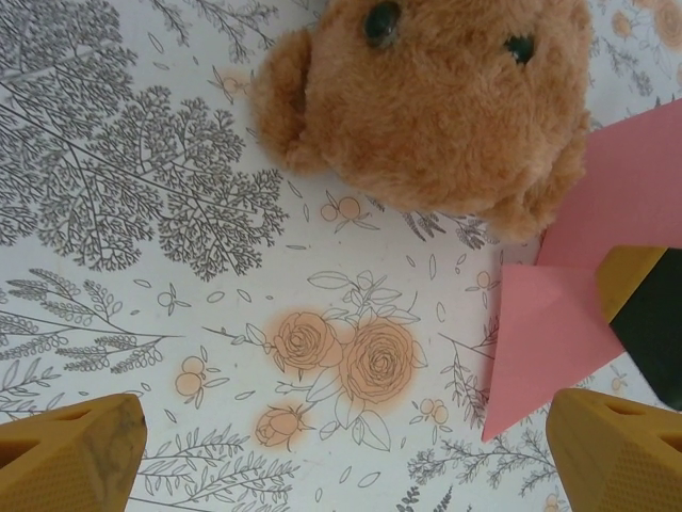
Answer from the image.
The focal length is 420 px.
Under 33 cm from the camera, the teddy bear at (x=426, y=96)?
1) Yes
2) No
1
Looking at this photo, what's the depth of pixel (x=493, y=470)?
1) 24 cm
2) 100 cm
3) 38 cm
4) 62 cm
1
distance camera pixel (x=276, y=371)
1) 19 cm
2) 9 cm
1
distance from camera to pixel (x=542, y=60)?
1) 14 cm
2) 65 cm
3) 39 cm
4) 24 cm
1
What's the z-distance of pixel (x=137, y=485) from the camera?
1) 10 cm
2) 17 cm
2
between pixel (x=127, y=108) and pixel (x=368, y=334) which is further from camera
1) pixel (x=368, y=334)
2) pixel (x=127, y=108)
1
Is distance camera to pixel (x=68, y=336) smaller than 22 cm?
1) No
2) Yes
2
Not the pixel distance, the real one: how far is the teddy bear at (x=426, y=96) from pixel (x=137, y=485)?
1) 46 cm
2) 72 cm
3) 29 cm
4) 18 cm
4
